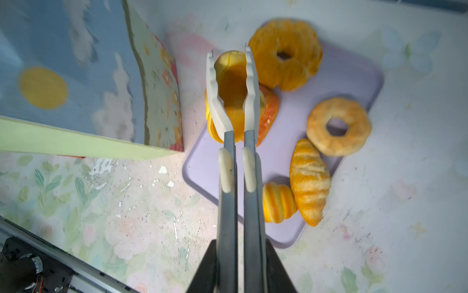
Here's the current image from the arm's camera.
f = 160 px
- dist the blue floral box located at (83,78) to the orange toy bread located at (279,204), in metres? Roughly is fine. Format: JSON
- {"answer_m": 0.30}
